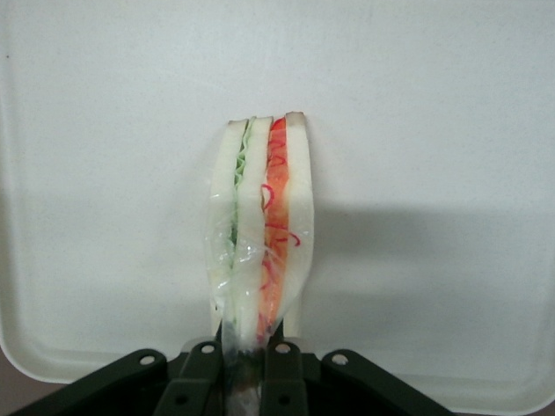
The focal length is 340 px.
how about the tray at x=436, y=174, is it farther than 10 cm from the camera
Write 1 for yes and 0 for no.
1
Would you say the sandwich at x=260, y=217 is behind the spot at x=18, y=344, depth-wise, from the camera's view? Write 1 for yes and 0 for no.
0
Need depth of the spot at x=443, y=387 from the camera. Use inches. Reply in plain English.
The z-distance from the camera to the spot at x=443, y=387 is 9.0 in.
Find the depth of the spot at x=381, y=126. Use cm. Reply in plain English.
Along the camera's viewing axis, the spot at x=381, y=126 is 20.1 cm out.
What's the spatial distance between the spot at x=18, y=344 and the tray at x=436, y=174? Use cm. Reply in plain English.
The distance separating the spot at x=18, y=344 and the tray at x=436, y=174 is roughly 30.2 cm.
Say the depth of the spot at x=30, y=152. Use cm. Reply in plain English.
The spot at x=30, y=152 sits 21.7 cm from the camera.
